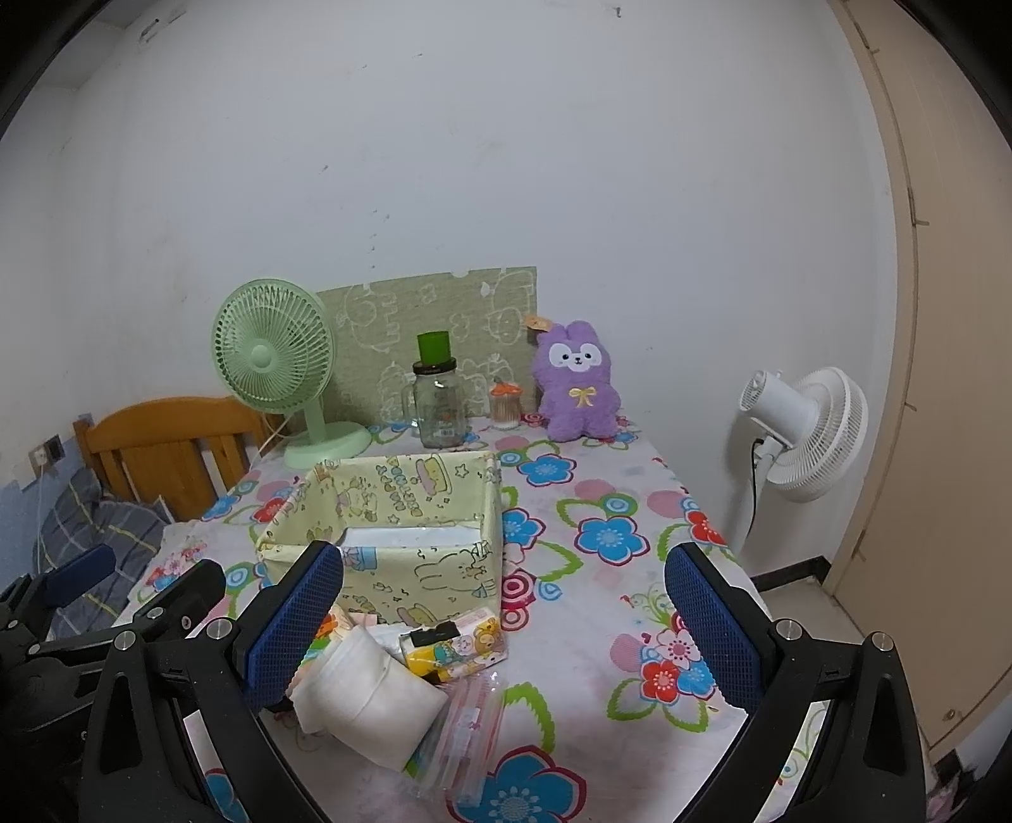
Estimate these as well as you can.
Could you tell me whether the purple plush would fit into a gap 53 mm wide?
No

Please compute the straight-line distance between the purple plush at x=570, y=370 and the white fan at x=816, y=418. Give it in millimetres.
Roughly 501 mm

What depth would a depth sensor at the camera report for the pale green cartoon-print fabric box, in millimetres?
Roughly 407 mm

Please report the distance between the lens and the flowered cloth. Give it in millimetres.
Roughly 207 mm

